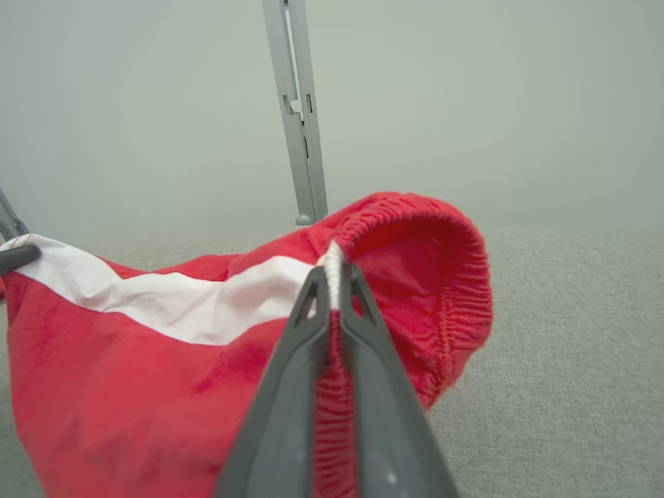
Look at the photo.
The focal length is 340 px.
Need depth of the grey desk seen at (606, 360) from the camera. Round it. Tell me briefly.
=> Estimated at 24 centimetres.
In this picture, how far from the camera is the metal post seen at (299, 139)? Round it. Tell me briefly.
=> Estimated at 71 centimetres.
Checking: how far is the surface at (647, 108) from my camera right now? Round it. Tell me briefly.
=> It's about 56 centimetres away.
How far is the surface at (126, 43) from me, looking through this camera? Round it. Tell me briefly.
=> Approximately 68 centimetres.
